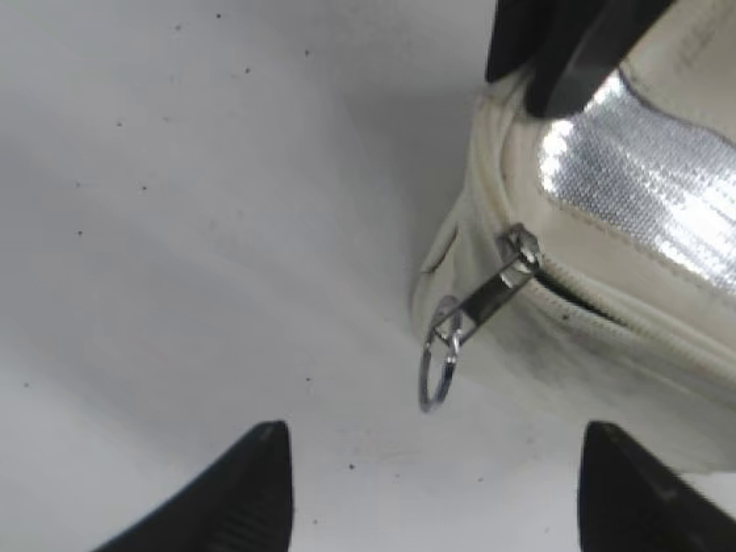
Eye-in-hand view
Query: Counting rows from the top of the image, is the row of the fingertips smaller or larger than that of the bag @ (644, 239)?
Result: larger
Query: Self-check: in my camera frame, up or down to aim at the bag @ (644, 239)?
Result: up
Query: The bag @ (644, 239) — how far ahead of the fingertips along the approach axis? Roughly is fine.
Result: around 2 inches
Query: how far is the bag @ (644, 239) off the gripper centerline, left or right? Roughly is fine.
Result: right 2 inches
